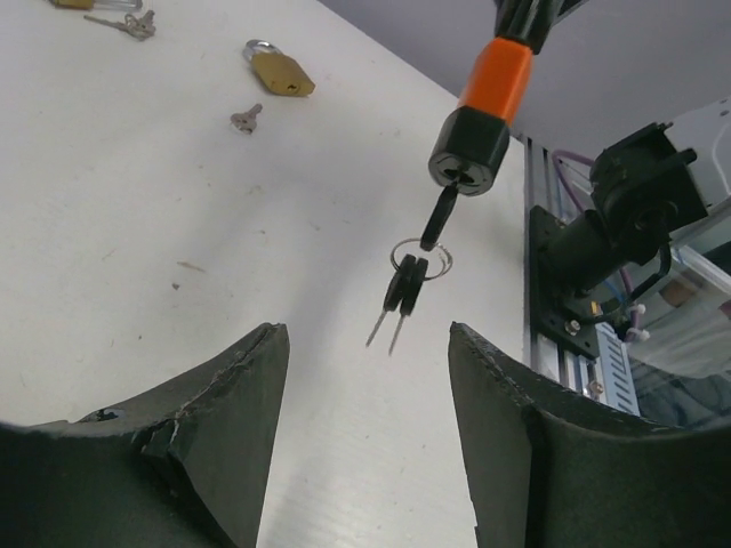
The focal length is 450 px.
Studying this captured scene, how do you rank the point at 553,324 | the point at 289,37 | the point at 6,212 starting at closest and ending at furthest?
the point at 6,212 < the point at 553,324 < the point at 289,37

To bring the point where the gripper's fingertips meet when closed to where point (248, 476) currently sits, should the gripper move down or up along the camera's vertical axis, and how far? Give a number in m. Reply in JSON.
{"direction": "down", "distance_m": 0.028}

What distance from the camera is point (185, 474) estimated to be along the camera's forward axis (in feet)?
0.226

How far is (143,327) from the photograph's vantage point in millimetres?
215

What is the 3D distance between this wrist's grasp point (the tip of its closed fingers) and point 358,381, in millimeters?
115

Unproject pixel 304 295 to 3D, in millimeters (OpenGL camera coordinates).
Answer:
(-38, -10, -276)

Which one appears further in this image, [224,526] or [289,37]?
[289,37]

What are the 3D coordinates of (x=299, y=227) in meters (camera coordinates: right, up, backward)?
(-0.046, 0.035, -0.310)

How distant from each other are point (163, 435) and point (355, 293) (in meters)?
0.238

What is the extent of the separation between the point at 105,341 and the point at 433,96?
0.504 m

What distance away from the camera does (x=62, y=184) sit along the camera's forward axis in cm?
24.1

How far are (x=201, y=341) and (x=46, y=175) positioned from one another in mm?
127

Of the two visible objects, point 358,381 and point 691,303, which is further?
point 691,303

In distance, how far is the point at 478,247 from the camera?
0.407m

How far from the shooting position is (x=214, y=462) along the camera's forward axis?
0.268 feet

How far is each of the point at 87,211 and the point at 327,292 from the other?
14.1cm

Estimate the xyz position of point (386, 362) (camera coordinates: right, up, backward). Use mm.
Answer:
(13, -52, -276)

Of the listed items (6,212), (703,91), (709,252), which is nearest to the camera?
(6,212)

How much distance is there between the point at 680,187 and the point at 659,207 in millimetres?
19

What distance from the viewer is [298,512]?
0.653 ft

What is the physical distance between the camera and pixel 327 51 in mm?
504

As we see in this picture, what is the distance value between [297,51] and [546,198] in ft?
1.128

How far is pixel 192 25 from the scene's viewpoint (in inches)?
15.79

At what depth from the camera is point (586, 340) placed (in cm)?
39.0

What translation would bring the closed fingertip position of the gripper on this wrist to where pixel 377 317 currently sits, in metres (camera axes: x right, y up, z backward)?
(0.007, -0.008, -0.145)

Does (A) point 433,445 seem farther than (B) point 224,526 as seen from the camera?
Yes

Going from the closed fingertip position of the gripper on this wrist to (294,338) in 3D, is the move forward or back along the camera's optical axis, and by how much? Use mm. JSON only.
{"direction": "forward", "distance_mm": 104}
